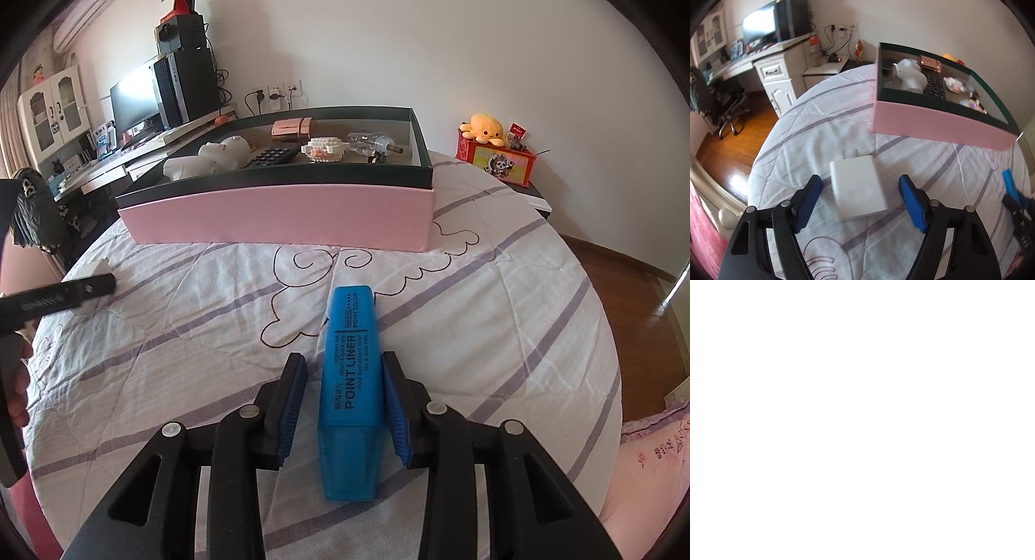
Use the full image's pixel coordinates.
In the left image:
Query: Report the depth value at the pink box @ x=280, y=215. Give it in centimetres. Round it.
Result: 17 centimetres
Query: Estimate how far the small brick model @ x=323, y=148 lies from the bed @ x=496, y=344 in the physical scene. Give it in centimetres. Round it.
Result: 24 centimetres
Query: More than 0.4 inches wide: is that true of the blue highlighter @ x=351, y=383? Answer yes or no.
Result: yes
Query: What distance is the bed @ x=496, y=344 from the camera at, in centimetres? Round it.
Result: 12 centimetres
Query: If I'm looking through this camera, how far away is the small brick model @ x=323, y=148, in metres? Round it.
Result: 0.25 metres
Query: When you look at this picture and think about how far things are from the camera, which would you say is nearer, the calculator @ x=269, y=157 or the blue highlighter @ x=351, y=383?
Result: the blue highlighter
